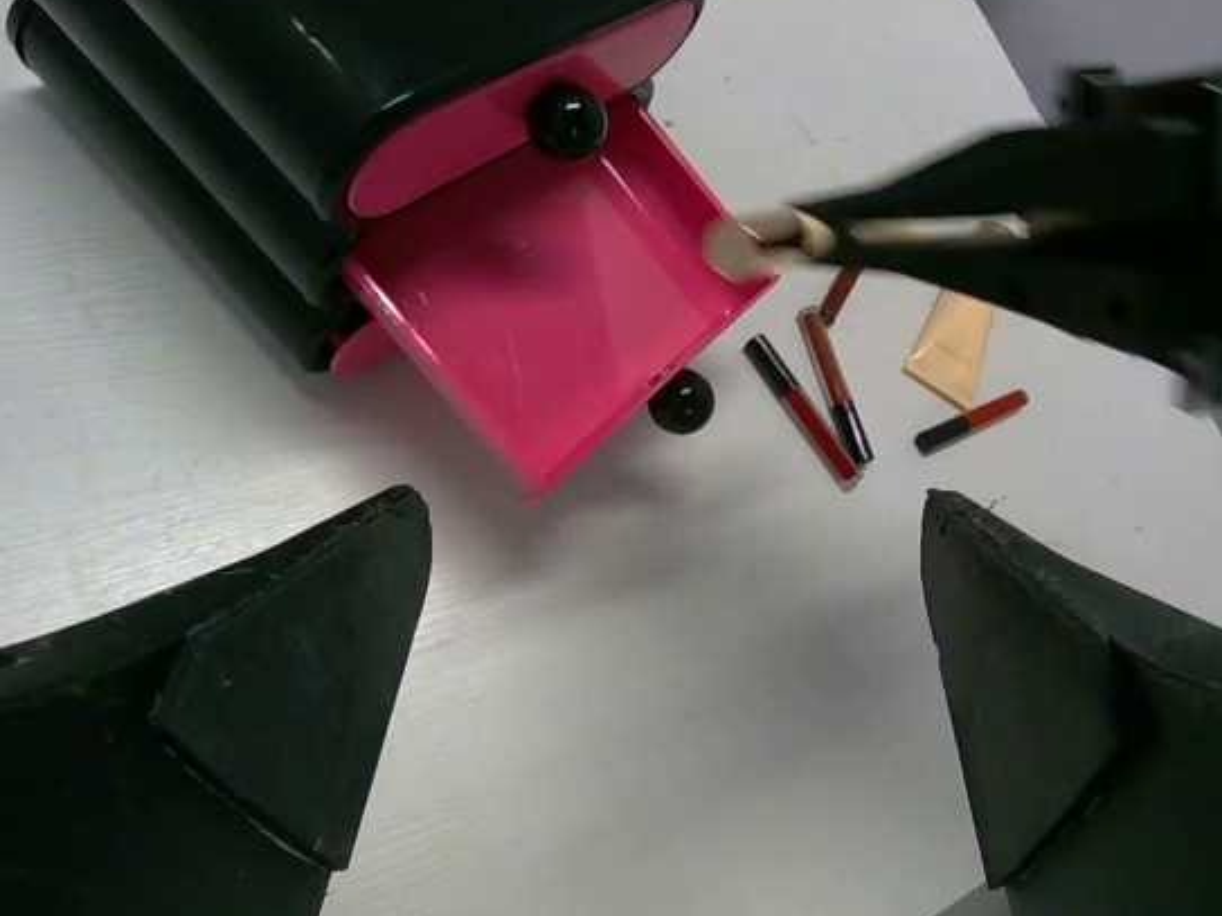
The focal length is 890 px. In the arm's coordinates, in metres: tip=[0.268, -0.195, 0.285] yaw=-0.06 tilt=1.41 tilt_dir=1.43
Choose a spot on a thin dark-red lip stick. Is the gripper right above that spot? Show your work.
Thin dark-red lip stick: at (761, 354)
Where the gripper would land: (398, 735)
Gap right in the image ≈ 0.167 m
Gap up in the image ≈ 0.222 m
Image right, in the arm's axes = (cos(yaw), sin(yaw)) = (cos(-0.06), sin(-0.06)) = (0.998, -0.060)
Image up, in the arm's axes = (-sin(yaw), cos(yaw)) = (0.060, 0.998)
Move = gap right × image right + gap up × image up = 0.167 × (0.998, -0.060) + 0.222 × (0.060, 0.998) = (0.180, 0.212) m
Goal = tip + move = (0.268, -0.195) + (0.180, 0.212) = (0.448, 0.017) m
Distance to move = √(0.180² + 0.212²) = 0.278 m
Lined up (within 0.02 m)? 0.278 ≥ 0.02, so no
